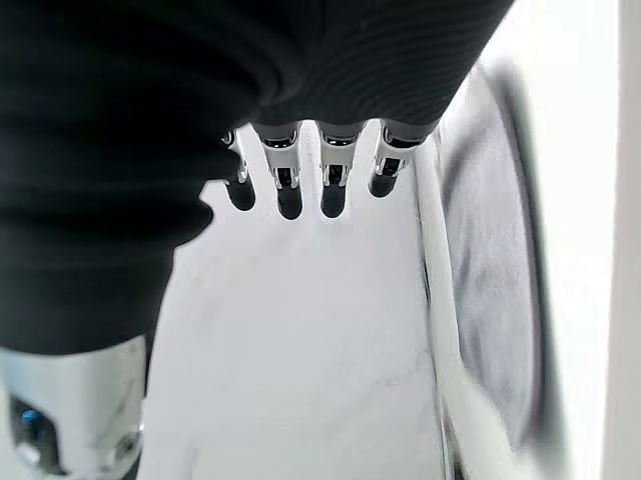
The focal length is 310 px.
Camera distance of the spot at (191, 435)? 61.0 cm.
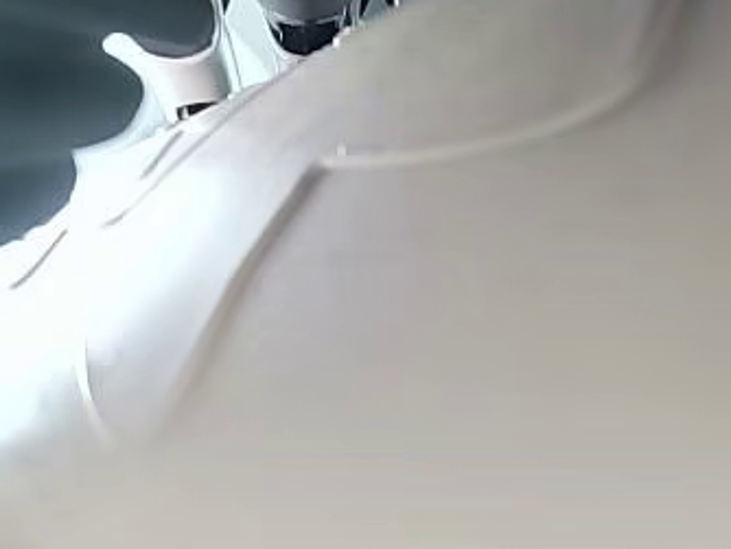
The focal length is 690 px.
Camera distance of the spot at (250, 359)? 7.8 cm.
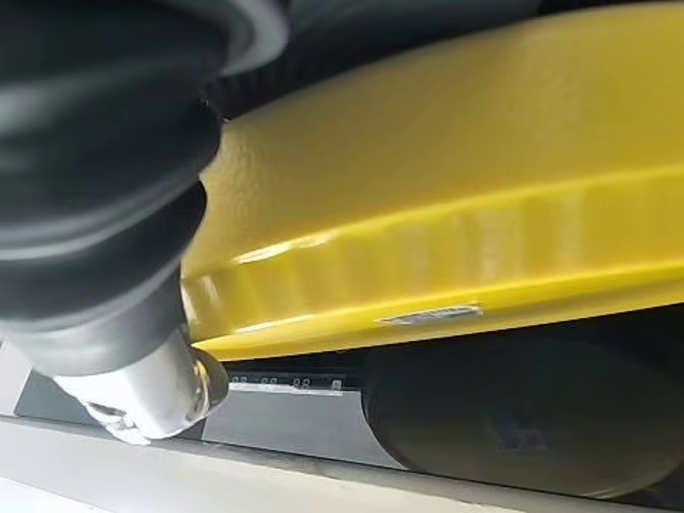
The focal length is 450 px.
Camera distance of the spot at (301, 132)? 9.5 cm.
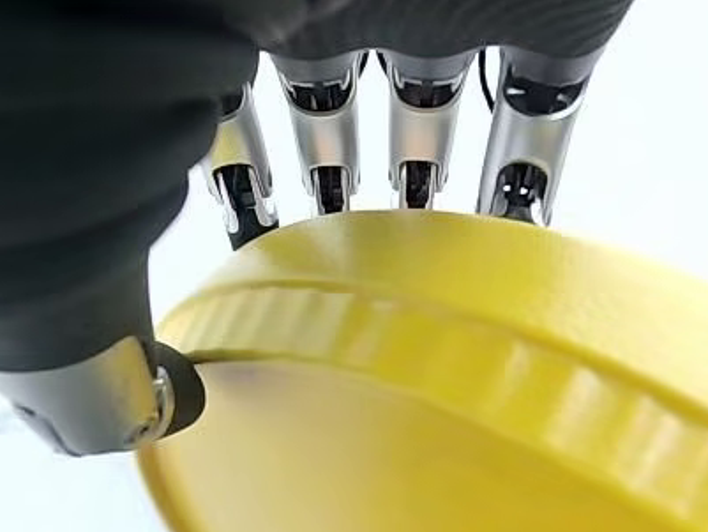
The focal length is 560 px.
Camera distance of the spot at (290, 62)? 10.0 cm.
